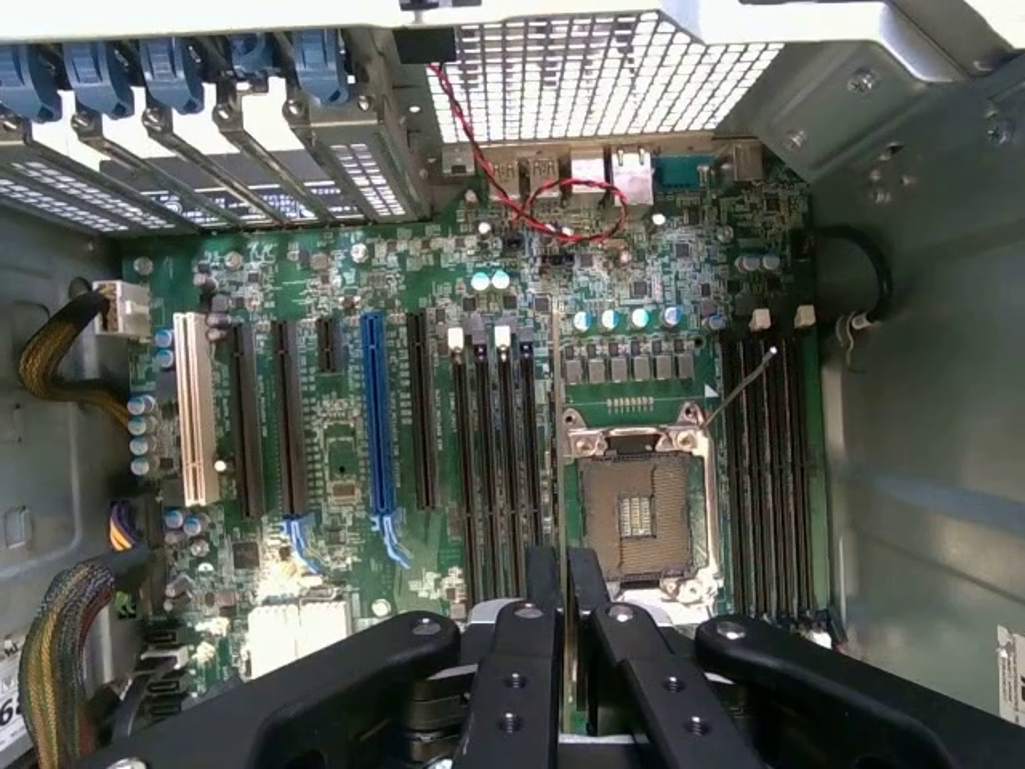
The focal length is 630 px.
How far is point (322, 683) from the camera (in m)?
0.086
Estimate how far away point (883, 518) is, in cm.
25.8
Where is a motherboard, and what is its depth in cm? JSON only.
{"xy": [378, 409], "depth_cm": 28.7}
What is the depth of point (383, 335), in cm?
29.5
